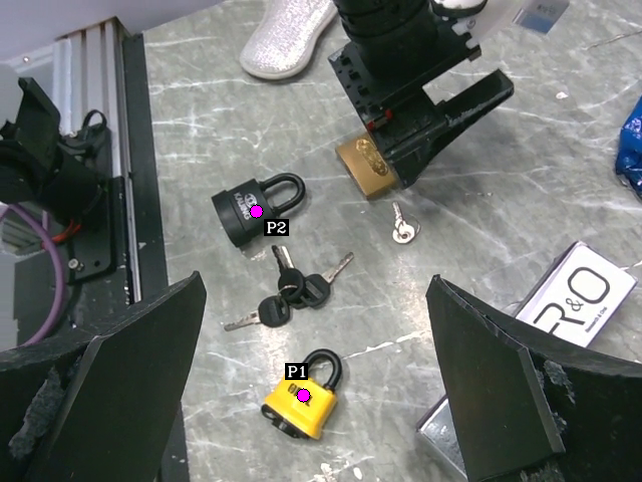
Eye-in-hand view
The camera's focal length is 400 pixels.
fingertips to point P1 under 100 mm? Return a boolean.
false

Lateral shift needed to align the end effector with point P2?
left 64 mm

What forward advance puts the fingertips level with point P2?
177 mm

